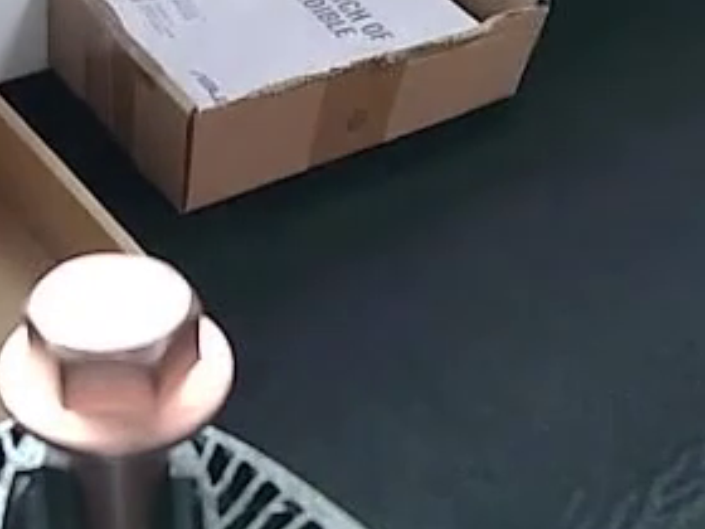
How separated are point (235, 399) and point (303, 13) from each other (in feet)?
0.564

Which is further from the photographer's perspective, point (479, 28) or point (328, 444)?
point (479, 28)

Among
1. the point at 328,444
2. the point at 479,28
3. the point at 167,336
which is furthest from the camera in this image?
the point at 479,28

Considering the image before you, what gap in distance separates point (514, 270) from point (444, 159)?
6.3 centimetres

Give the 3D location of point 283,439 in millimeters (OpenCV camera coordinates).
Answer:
(-22, 56, 364)

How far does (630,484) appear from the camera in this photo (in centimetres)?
38.3

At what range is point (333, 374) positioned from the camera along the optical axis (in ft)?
1.269

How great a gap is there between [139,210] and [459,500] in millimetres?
155

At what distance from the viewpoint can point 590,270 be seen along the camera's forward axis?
45.2cm

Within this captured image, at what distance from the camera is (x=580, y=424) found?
1.299ft

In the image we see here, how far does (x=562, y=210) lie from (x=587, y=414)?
0.104 meters

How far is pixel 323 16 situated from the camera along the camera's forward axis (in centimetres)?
46.1

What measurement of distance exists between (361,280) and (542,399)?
0.075 meters

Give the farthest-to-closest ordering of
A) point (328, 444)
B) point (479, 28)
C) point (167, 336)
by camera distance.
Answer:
point (479, 28)
point (328, 444)
point (167, 336)

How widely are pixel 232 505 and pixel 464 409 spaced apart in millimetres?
288

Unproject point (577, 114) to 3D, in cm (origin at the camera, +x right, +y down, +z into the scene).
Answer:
(9.9, -6.7, 52.6)

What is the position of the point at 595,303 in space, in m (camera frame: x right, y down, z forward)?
(0.089, 0.014, 0.440)

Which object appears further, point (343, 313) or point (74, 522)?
point (343, 313)

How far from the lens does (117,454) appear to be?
4.16 inches

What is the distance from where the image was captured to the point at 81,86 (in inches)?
17.20

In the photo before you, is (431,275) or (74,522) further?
(431,275)

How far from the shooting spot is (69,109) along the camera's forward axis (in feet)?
1.473

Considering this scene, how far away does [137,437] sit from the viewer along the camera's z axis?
10.6 centimetres
